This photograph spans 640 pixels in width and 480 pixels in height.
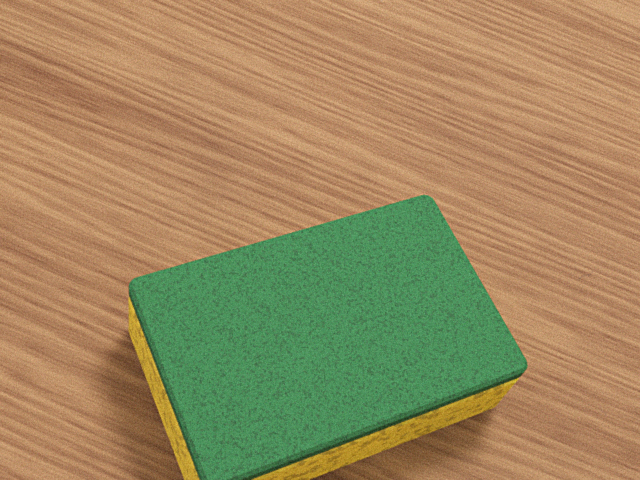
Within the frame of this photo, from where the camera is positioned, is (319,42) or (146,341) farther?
(319,42)

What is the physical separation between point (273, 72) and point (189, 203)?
0.07m

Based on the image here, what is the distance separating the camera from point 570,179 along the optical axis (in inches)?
14.10

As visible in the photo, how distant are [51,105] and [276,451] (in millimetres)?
155

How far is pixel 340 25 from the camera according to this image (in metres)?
0.38

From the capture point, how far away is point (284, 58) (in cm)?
36.6

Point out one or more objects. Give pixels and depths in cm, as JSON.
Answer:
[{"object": "sponge", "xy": [320, 345], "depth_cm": 27.1}]

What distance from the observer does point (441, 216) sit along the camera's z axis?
0.991 ft

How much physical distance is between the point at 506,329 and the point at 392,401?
43 mm

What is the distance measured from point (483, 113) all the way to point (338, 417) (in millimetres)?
155

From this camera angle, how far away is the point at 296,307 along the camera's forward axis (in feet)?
0.91

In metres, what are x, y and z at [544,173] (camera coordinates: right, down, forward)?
(0.083, -0.025, 0.358)

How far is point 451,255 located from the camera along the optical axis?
0.29 meters

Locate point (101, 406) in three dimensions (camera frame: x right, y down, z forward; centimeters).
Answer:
(-6.4, 4.9, 28.2)

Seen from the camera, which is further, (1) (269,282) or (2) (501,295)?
(2) (501,295)

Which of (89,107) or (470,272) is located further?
(89,107)

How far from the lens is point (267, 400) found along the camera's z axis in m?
0.26

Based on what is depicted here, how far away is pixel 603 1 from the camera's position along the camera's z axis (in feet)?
1.36
